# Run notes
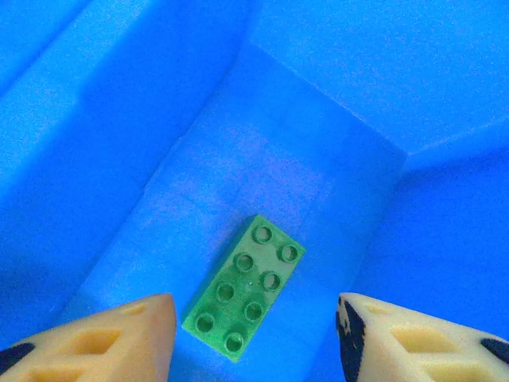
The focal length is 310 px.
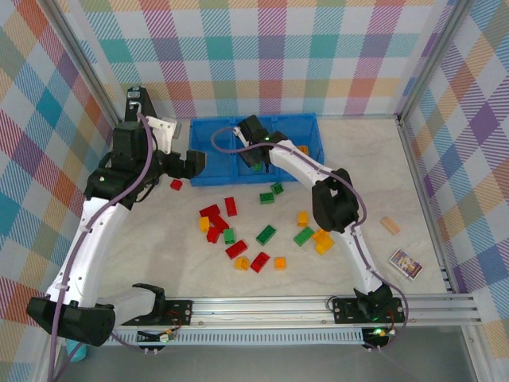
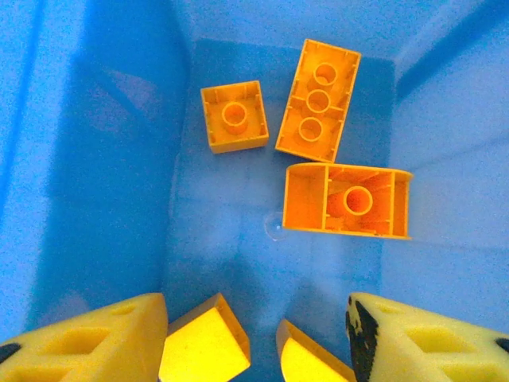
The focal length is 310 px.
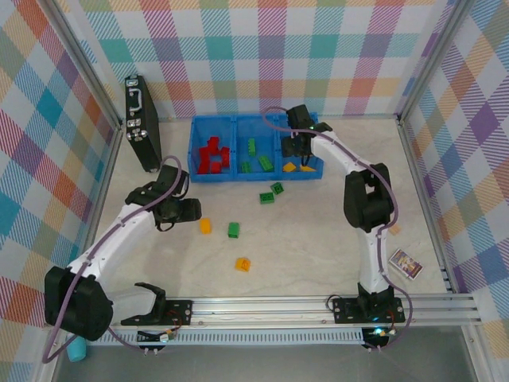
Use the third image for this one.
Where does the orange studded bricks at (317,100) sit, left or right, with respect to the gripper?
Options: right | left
right
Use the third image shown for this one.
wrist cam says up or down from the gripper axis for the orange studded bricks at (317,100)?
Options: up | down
up
